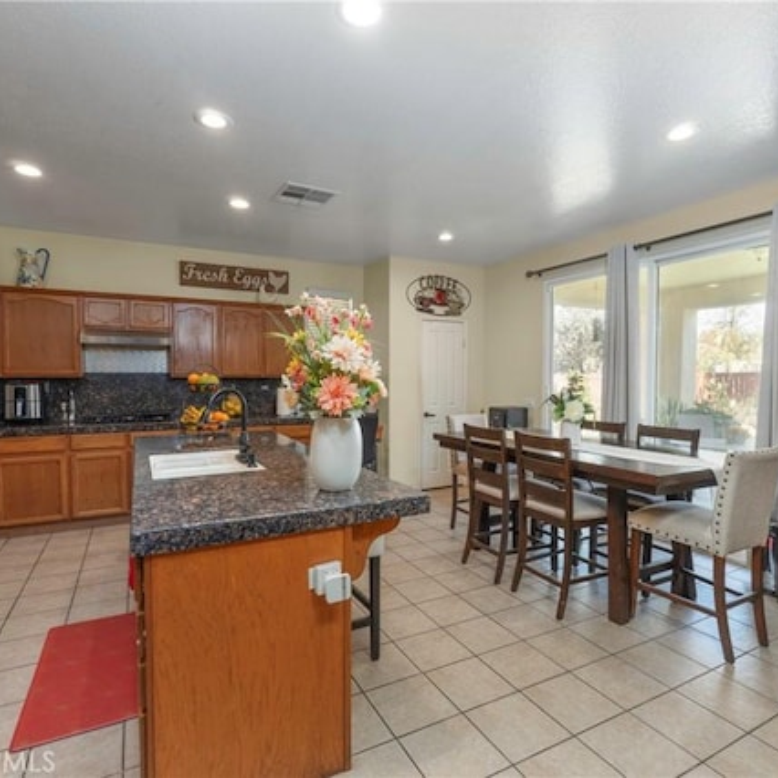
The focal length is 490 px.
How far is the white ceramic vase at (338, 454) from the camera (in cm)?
170.4
